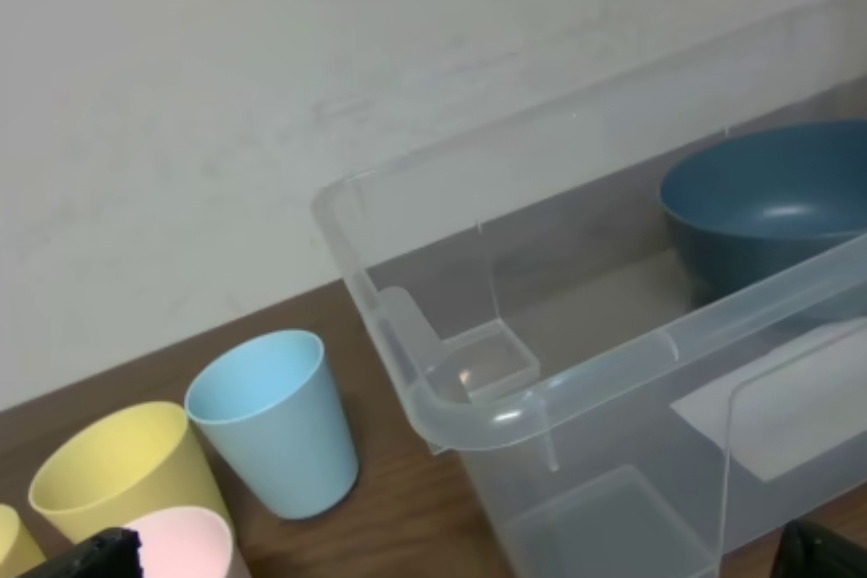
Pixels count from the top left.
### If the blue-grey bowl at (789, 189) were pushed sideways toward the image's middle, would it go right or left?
left

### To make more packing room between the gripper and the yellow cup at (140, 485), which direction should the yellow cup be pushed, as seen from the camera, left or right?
left

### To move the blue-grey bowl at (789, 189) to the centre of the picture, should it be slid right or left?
left

